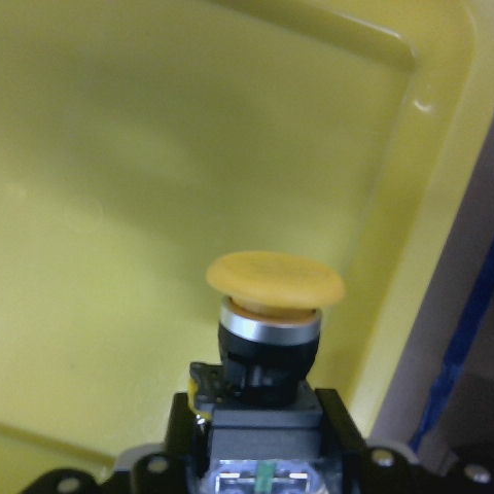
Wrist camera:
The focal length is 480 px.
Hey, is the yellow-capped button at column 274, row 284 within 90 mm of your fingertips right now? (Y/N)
Y
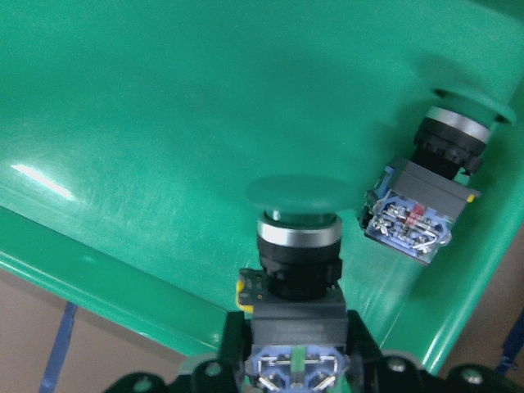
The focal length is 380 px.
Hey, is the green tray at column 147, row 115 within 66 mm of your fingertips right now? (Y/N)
N
